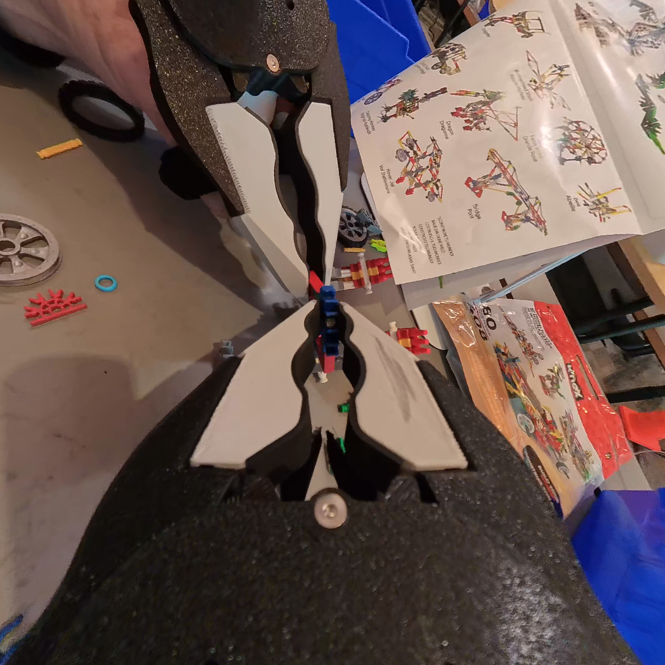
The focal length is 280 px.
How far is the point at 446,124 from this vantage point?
0.571ft

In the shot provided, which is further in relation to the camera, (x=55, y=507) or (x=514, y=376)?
(x=514, y=376)

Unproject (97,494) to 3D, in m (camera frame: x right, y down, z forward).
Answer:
(-0.108, 0.074, 0.128)

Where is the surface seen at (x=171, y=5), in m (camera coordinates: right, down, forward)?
(-0.054, -0.110, 0.094)

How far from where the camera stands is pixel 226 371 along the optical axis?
89mm

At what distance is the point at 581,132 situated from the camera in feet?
0.537

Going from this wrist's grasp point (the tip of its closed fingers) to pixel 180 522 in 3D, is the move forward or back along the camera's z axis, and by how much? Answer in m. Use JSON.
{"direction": "back", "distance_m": 0.099}

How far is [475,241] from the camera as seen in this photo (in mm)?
157

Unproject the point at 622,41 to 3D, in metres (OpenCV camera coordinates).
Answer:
(0.187, -0.187, 0.179)

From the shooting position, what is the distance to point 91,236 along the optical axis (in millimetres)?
164

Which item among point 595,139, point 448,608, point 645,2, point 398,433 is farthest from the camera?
point 645,2

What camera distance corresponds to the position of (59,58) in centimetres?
18.1

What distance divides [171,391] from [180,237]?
10.5 cm

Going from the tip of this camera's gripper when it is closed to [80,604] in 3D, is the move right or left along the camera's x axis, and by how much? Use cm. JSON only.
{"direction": "left", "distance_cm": 4.0}

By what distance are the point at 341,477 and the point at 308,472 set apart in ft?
0.079

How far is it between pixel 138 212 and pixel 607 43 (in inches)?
12.56

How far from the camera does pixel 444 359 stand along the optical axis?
0.285 meters

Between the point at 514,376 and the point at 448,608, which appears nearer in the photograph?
the point at 448,608

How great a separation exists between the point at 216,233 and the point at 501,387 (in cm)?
30.2

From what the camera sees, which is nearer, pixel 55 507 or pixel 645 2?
pixel 55 507

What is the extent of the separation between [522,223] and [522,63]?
11.2 cm

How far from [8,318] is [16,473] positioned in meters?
0.072

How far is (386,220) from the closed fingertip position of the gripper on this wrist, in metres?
0.062

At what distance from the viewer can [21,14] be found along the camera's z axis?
0.139m

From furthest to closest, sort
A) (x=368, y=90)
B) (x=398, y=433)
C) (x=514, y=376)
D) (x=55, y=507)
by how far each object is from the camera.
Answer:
(x=514, y=376)
(x=368, y=90)
(x=55, y=507)
(x=398, y=433)

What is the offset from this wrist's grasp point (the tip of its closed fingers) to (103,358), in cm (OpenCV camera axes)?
(-12.1, 2.8, -0.6)

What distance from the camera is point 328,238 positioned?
0.157 m
